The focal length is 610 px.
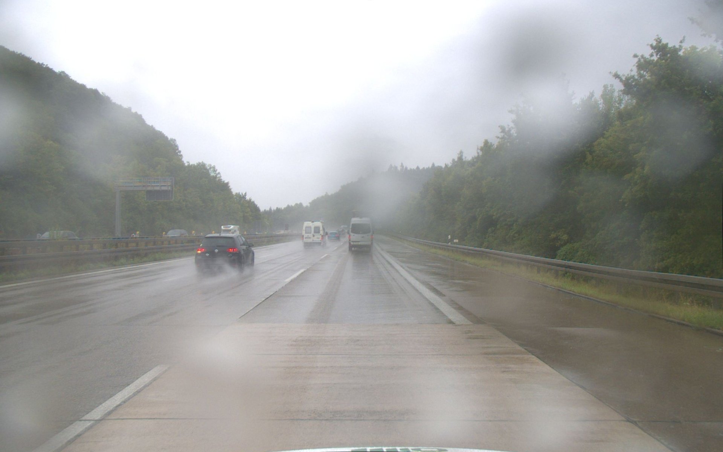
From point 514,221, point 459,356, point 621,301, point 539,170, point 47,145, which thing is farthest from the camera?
point 47,145

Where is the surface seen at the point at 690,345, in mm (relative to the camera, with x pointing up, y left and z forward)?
(-1652, -4539, 8529)

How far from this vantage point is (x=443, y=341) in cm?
852

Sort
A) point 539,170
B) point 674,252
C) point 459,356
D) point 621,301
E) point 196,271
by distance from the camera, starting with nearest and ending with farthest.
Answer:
point 459,356, point 621,301, point 674,252, point 196,271, point 539,170

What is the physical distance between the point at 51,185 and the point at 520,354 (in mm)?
75958

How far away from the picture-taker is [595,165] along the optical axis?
26283 millimetres

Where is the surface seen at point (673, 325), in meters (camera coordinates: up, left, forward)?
(-1.71, -5.33, 10.58)

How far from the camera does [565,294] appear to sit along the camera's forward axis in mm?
16555

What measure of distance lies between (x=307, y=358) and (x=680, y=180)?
15.2 metres

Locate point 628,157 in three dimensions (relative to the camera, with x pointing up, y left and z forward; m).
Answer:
(2.43, -10.26, 23.91)

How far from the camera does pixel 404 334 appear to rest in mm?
9113

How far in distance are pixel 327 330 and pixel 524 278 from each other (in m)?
12.4

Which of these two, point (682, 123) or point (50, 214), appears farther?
point (50, 214)

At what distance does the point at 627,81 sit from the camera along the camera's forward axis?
17262 mm

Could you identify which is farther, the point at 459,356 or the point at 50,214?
the point at 50,214

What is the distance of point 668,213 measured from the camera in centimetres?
1923

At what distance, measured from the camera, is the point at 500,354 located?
7.54 metres

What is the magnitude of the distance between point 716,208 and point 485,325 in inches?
459

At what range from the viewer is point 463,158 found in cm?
7798

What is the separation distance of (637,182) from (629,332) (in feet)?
43.5

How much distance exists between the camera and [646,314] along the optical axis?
38.8 ft

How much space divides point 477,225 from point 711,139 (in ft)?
105

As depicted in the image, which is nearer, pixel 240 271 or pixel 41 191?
pixel 240 271
